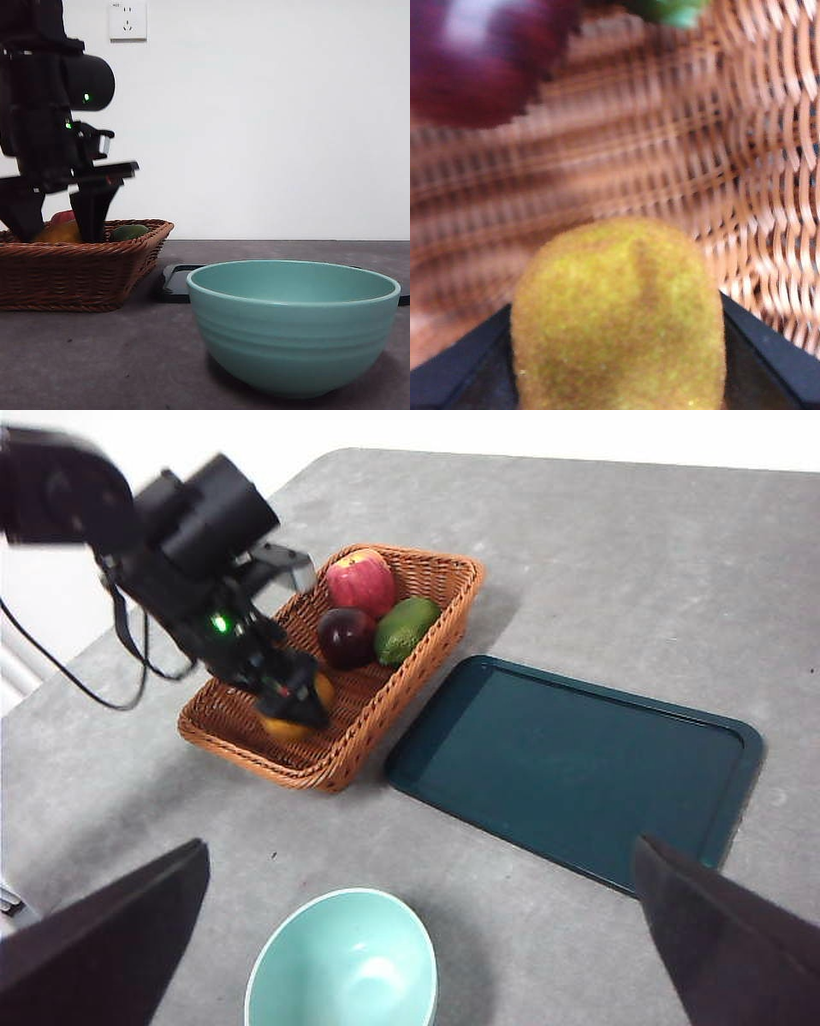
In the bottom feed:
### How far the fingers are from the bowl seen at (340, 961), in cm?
around 31.3 centimeters

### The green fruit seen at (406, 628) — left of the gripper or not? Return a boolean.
true

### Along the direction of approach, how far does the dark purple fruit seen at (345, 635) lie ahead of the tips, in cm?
around 43.3 centimeters

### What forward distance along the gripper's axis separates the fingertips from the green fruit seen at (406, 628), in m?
around 0.423 meters

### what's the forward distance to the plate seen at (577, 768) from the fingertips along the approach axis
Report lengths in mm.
around 304 millimeters

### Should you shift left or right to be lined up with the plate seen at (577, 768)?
right

